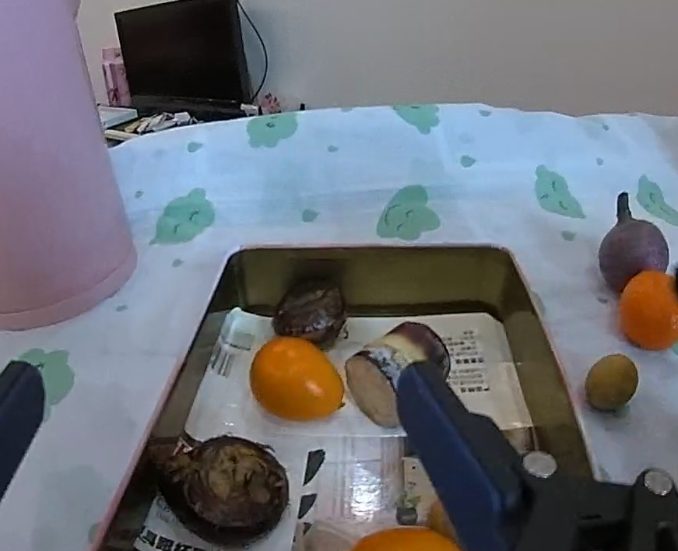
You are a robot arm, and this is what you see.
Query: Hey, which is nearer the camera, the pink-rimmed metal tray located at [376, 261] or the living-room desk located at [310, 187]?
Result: the pink-rimmed metal tray
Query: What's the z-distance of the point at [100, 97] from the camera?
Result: about 2290 mm
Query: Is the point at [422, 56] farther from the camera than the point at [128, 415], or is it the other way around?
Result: the point at [422, 56]
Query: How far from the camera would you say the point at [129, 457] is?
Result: about 181 mm
